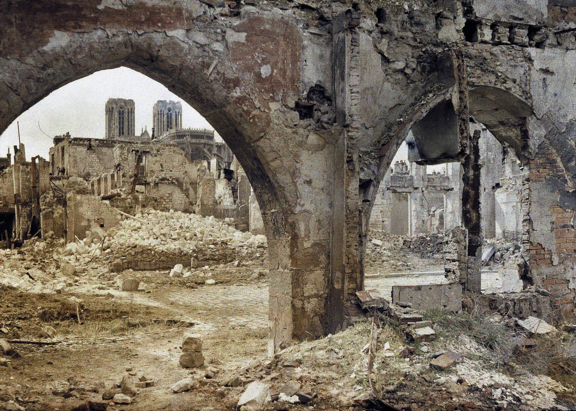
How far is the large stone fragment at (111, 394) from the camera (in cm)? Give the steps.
Edge pixels: (101, 397), (120, 389)
Physical size ~ 16.8 cm
Apparent size = sqrt((120 - 101)**2 + (397 - 389)**2) = 21 px
Focal length ~ 490 px
Depth = focal length * physical size / apparent size = 490 * 16.8 / 21 = 392.0 cm
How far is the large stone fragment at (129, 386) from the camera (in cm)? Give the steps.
Edge pixels: (127, 376), (127, 395)
Physical size ~ 16.3 cm
Apparent size = 395 - 376 = 19 px
Depth = focal length * physical size / apparent size = 490 * 16.3 / 19 = 420.4 cm
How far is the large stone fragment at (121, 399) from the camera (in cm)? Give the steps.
Edge pixels: (112, 398), (132, 398)
Physical size ~ 16.3 cm
Apparent size = 132 - 112 = 20 px
Depth = focal length * physical size / apparent size = 490 * 16.3 / 20 = 399.4 cm
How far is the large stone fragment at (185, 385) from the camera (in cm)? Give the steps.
Edge pixels: (172, 390), (195, 381)
Physical size ~ 21.9 cm
Apparent size = sqrt((195 - 172)**2 + (390 - 381)**2) = 25 px
Depth = focal length * physical size / apparent size = 490 * 21.9 / 25 = 429.2 cm
